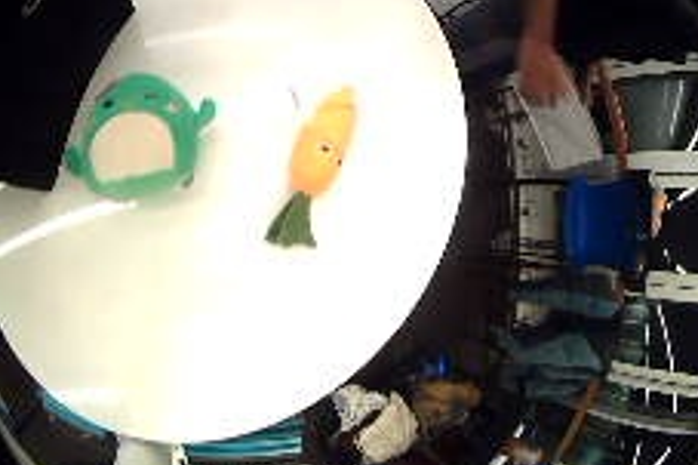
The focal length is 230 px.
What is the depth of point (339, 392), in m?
1.016
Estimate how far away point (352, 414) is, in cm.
91.8
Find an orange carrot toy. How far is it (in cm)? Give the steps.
Pixel: (318, 149)
Endpoints: (293, 159), (337, 173)
Span in pixels = √((337 - 293)² + (173 - 159)²) = 46 px
Actual span ≈ 5.2 cm
Distance from the camera = focal length × actual span / span in pixels = 230 × 5.2 / 46 = 26.0 cm
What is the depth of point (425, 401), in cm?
87.0
